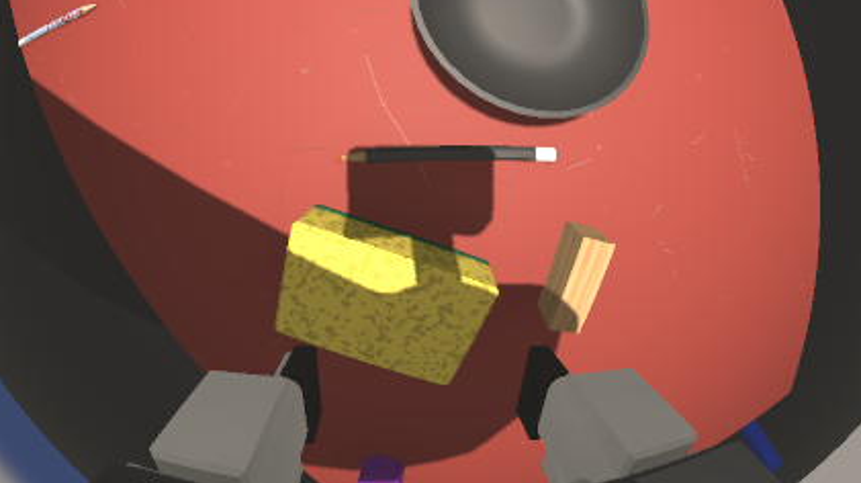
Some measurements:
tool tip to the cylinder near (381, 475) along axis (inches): 5
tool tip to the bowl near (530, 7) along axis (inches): 3
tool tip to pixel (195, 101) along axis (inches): 4
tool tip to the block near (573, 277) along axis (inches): 3
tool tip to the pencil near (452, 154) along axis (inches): 4
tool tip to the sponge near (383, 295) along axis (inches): 3
